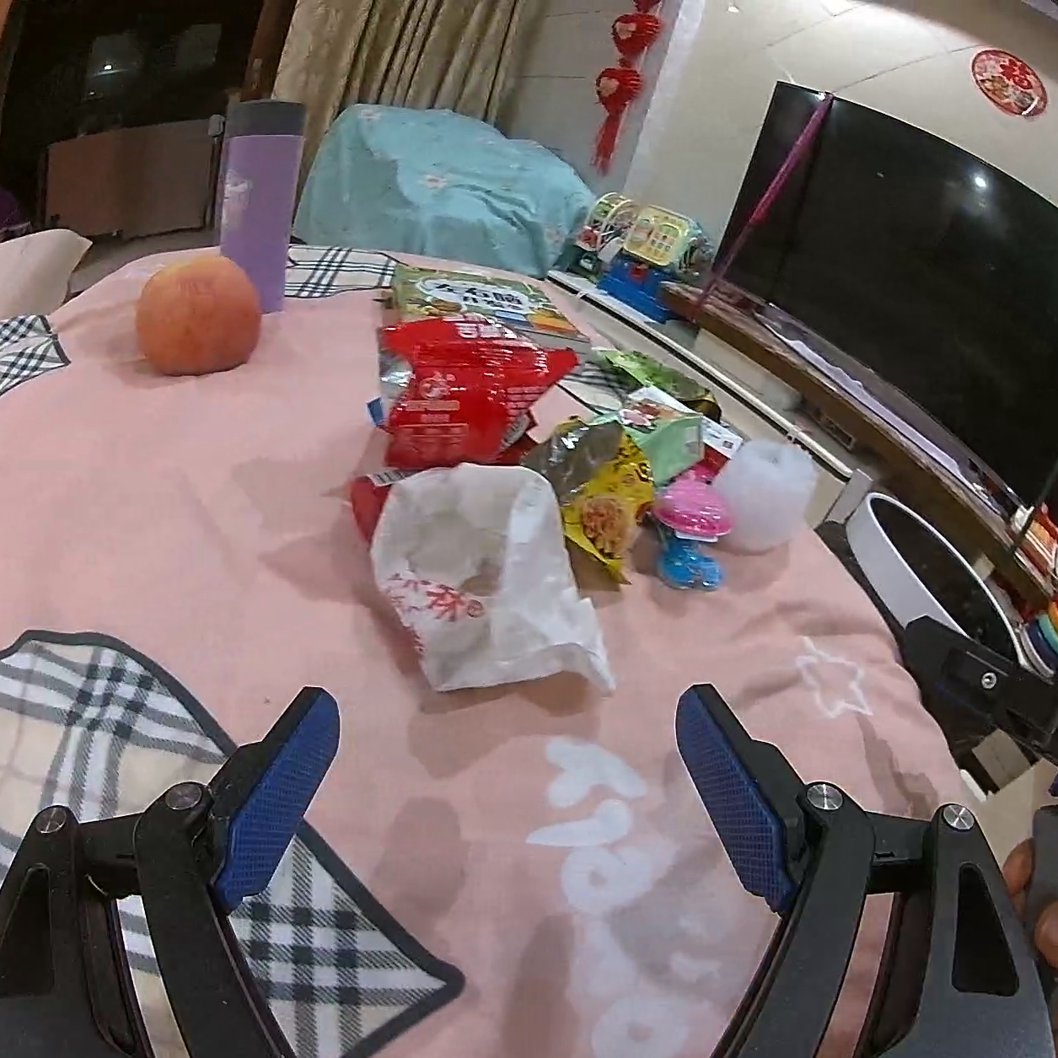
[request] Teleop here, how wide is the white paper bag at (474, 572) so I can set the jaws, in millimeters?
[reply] 62
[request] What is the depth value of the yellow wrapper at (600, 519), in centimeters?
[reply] 23.0
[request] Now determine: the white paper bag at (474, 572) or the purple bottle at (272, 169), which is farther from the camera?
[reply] purple bottle
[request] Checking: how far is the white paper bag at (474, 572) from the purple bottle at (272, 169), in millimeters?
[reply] 378
